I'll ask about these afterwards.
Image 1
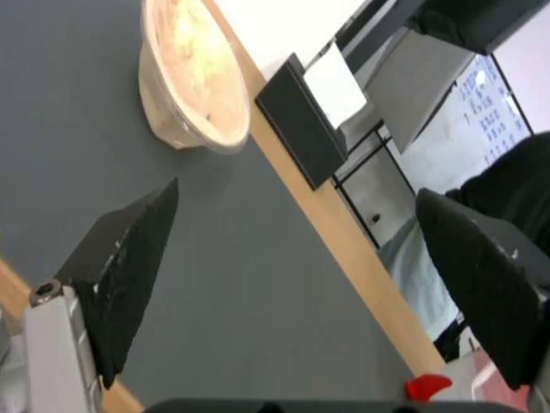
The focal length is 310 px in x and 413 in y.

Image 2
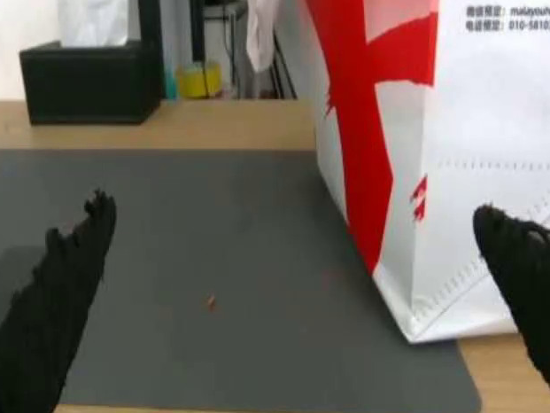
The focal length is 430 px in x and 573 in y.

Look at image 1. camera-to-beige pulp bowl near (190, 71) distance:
39 centimetres.
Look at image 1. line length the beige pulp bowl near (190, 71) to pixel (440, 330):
127 centimetres.
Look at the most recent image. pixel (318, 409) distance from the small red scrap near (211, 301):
12 centimetres.
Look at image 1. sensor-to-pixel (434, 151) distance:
271 centimetres.
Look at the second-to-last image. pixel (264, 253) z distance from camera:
41 centimetres.
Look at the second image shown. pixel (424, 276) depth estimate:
29 centimetres.
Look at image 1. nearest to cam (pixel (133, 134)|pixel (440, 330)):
Pixel (133, 134).
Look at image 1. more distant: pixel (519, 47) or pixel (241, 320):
Pixel (519, 47).
